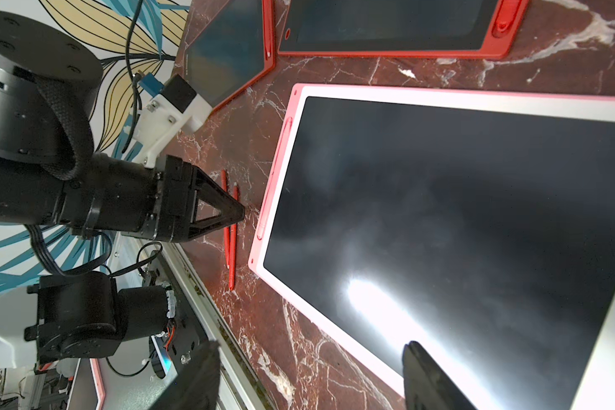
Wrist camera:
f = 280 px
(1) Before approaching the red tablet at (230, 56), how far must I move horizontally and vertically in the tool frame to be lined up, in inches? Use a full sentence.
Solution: Move the gripper 4.3 inches to the left and 2.9 inches up.
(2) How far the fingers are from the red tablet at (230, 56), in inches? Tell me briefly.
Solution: It measures 15.0 inches.
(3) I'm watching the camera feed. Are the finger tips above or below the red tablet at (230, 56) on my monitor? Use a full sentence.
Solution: The finger tips appear below the red tablet at (230, 56) in the image.
